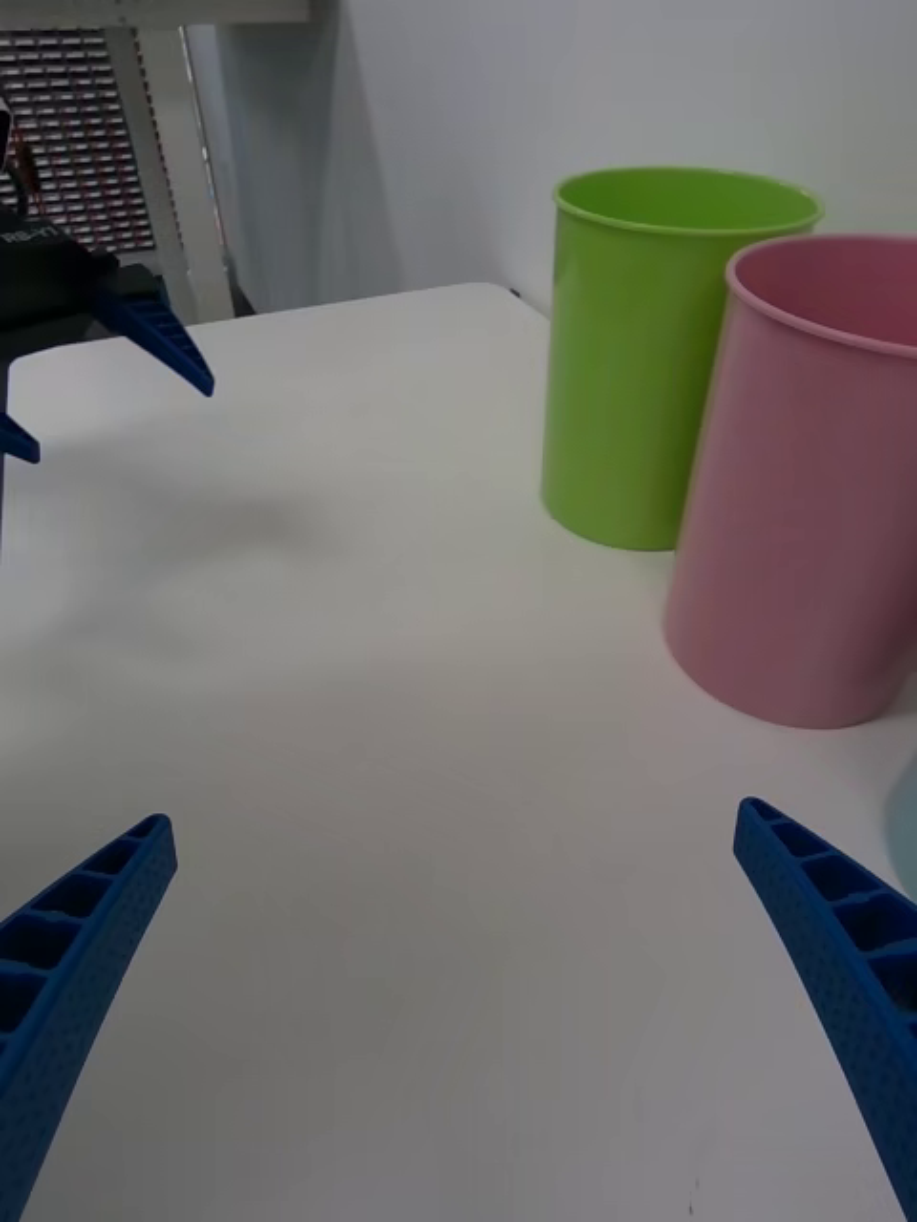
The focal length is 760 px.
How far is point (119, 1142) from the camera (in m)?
0.281
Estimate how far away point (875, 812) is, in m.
0.387
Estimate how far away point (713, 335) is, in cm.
43.8
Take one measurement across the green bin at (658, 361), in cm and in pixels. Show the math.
Real size ≈ 26.4 cm
Opposite edges: (672, 548), (689, 169)
Size in pixels = √((689 − 672)² + (548 − 169)²) = 379 px
